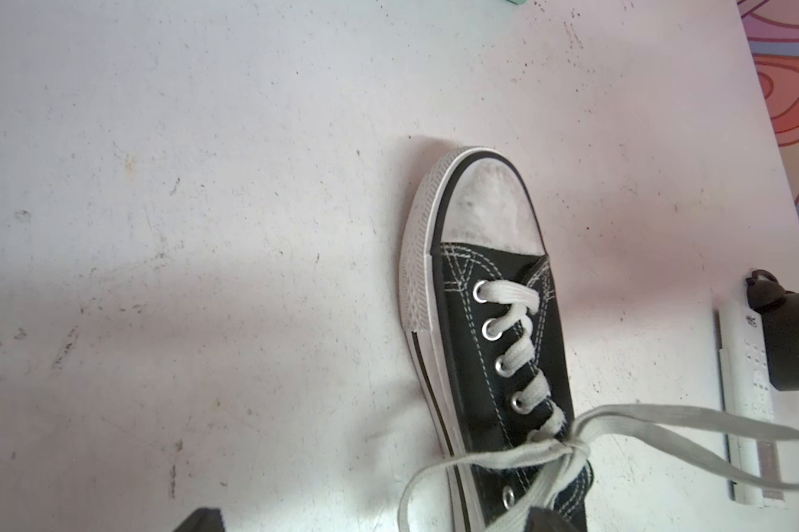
Measured against the sneaker seen at (474, 268), the white remote seen at (745, 379) falls to the right in the image.
the sneaker seen at (474, 268) is the destination; in depth from the camera, the white remote seen at (745, 379) goes closer
Toward the sneaker seen at (474, 268), the white remote seen at (745, 379) must move in the image in this vertical direction: up.
